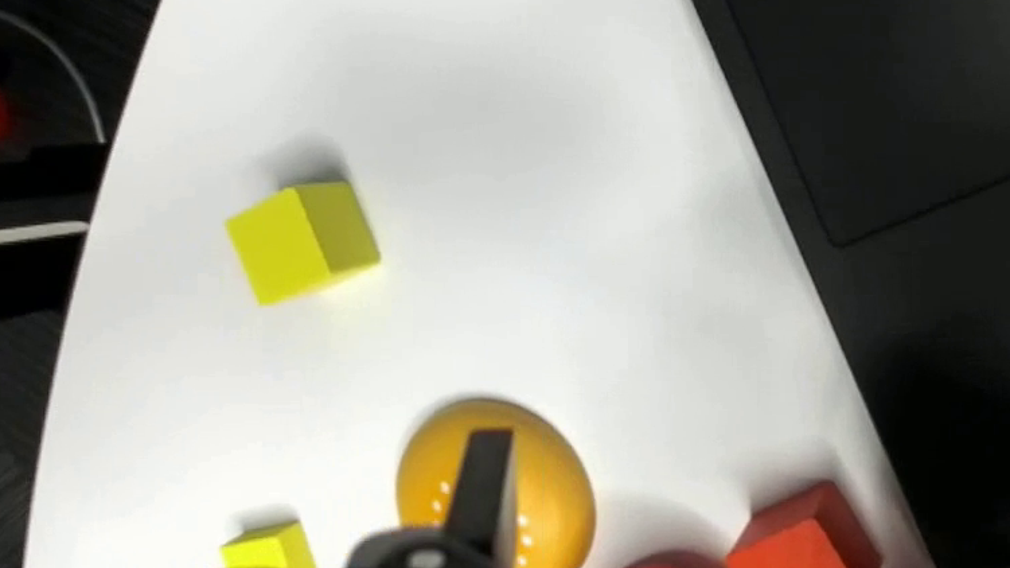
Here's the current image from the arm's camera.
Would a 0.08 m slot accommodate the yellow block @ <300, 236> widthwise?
yes
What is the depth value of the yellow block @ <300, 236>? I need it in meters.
0.292 m
